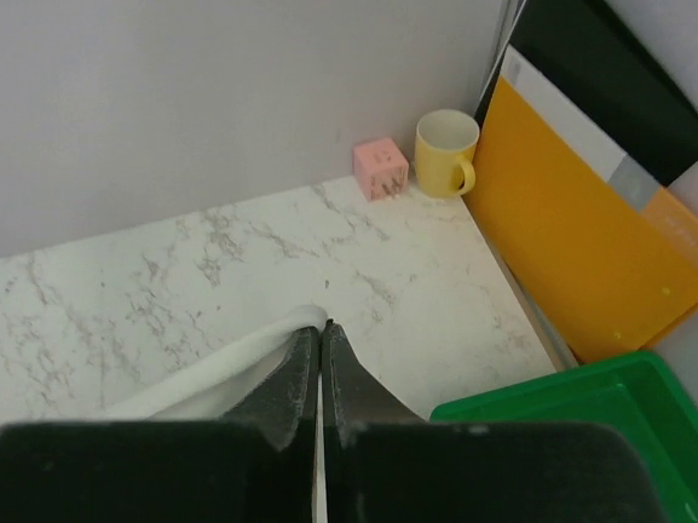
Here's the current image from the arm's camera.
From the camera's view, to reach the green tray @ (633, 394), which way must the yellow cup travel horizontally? right
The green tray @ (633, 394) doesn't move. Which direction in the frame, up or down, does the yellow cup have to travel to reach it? down
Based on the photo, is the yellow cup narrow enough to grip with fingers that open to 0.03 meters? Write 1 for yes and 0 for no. 0
